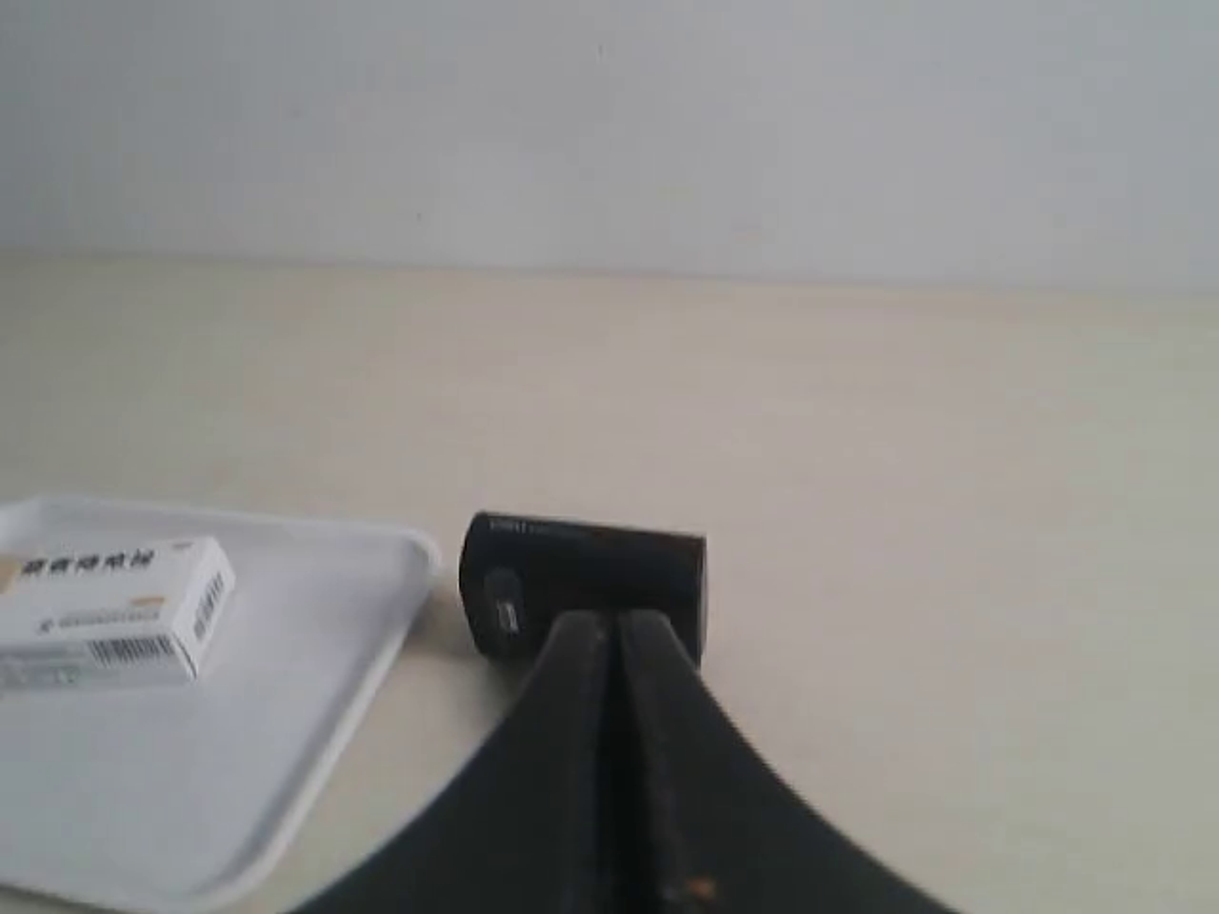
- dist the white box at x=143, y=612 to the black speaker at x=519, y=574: 164 millimetres
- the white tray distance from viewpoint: 353 millimetres
